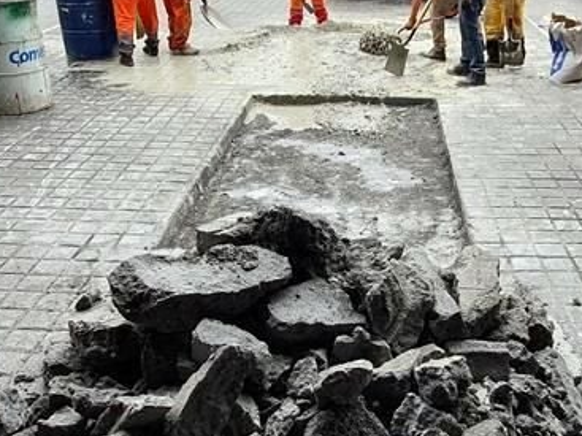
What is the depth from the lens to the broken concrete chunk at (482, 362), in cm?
301.8
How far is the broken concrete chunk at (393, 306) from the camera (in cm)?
299.2
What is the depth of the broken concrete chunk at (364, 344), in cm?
285.7
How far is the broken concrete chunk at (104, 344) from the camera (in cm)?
294.9
